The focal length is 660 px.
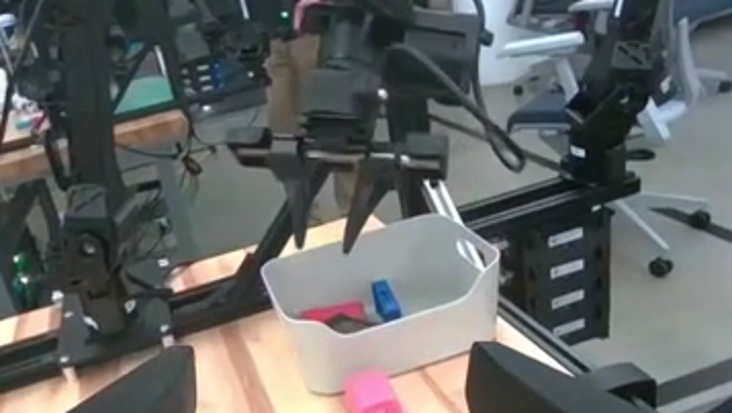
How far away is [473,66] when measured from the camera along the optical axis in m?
0.580

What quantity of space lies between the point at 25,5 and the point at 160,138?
140.2cm

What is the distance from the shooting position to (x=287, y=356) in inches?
25.46

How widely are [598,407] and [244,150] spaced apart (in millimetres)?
490

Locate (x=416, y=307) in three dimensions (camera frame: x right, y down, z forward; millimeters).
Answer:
(49, 105, 691)

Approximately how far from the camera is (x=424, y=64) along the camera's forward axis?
56.9 cm

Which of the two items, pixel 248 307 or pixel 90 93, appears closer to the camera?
pixel 90 93

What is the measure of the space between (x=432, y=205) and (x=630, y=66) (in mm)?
284

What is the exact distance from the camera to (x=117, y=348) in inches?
26.38

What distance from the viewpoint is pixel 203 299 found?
74.8 centimetres

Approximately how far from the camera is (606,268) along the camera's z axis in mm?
884

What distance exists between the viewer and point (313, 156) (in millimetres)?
547

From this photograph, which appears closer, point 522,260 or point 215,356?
point 215,356

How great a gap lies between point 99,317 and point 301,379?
23.5 centimetres

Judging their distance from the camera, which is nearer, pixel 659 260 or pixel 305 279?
pixel 305 279

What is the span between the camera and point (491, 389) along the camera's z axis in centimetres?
9.9

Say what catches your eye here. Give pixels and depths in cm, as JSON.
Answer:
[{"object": "white bin", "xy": [383, 332], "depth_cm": 56.3}]

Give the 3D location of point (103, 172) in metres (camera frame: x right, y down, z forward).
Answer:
(-0.255, -0.033, 0.618)
